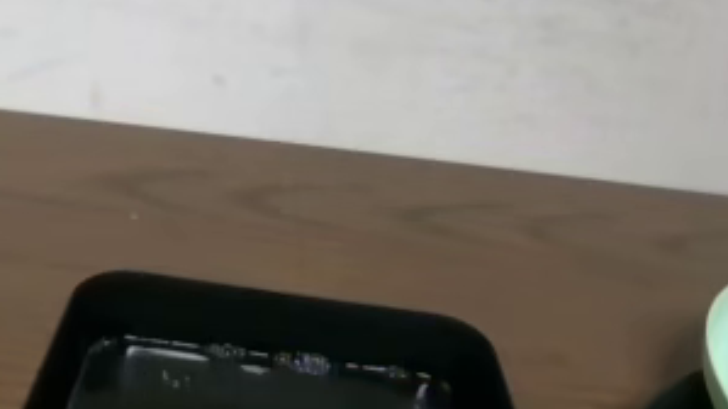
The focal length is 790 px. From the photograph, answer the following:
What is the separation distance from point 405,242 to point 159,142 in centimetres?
19.0

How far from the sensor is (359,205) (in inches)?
20.86

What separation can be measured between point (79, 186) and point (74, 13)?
12.7 cm

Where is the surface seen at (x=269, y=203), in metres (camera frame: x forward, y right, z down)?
(0.507, -0.062, 0.000)

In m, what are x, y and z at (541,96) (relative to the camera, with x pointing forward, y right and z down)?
(0.614, 0.130, -0.080)

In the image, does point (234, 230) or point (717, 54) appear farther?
point (717, 54)

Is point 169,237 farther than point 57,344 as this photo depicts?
Yes

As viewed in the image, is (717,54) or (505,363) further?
(717,54)

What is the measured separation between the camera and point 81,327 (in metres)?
0.32

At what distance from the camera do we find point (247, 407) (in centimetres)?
33.0

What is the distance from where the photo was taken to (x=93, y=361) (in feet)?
1.06

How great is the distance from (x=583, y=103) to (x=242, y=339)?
0.38 m

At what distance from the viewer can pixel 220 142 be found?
1.880 ft

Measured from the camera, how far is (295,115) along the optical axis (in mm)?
586

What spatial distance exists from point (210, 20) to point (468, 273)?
9.58 inches

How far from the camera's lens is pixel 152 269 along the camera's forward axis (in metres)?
0.41

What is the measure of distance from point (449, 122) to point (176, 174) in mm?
213

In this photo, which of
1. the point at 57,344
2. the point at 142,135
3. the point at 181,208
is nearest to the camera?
the point at 57,344

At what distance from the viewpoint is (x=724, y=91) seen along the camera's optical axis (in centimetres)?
63.9

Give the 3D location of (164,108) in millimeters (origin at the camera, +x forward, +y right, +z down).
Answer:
(565, -144, -69)

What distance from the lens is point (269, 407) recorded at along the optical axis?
0.33 m

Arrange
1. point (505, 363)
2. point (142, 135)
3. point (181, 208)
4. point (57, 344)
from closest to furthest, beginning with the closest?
1. point (57, 344)
2. point (505, 363)
3. point (181, 208)
4. point (142, 135)

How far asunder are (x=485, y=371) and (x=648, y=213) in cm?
33.0
